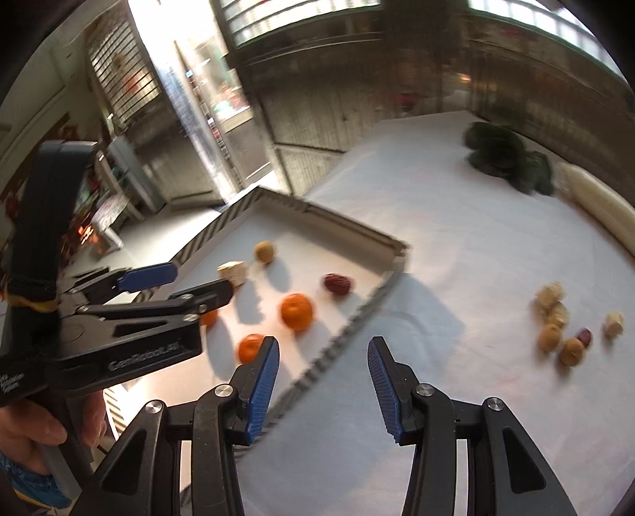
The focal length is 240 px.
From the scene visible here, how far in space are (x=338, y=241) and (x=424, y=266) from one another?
0.093 meters

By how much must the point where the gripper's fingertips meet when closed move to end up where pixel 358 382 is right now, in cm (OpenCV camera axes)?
(3.0, 4.3, 5.1)

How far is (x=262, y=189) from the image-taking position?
0.310 meters

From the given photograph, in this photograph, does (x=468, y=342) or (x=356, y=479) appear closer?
(x=356, y=479)

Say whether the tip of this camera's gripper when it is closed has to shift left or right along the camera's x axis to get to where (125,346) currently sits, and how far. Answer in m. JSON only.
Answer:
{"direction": "left", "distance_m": 0.077}

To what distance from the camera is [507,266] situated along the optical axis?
20.1cm

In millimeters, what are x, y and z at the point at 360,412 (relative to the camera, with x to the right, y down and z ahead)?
(31, 100, 166)

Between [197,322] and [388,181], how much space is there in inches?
11.96

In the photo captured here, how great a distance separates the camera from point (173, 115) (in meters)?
1.161

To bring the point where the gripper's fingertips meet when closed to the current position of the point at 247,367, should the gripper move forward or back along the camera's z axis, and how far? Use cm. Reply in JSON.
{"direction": "back", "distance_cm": 3.6}

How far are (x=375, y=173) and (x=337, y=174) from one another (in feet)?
0.191

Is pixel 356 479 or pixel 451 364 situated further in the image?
pixel 451 364

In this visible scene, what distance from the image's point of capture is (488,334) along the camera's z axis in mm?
172

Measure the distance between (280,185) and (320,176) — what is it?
33.3 centimetres

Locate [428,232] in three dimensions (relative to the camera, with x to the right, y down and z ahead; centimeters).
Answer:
(12.0, -5.4, 24.7)

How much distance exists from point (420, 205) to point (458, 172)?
113mm

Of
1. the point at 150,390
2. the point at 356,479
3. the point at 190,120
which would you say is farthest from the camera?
the point at 190,120

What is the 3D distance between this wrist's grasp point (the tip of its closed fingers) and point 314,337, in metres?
0.081

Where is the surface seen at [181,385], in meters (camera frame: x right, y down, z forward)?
(-0.140, 0.106, 0.206)

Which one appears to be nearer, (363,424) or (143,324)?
(143,324)

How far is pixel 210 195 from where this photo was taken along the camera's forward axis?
70.00 inches

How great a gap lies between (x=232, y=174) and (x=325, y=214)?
1841mm

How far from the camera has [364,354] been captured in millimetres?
192

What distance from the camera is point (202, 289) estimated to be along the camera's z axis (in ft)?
0.454

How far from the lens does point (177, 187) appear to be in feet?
6.009

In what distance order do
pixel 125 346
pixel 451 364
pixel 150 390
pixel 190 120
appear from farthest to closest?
1. pixel 190 120
2. pixel 150 390
3. pixel 451 364
4. pixel 125 346

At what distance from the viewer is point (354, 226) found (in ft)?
0.767
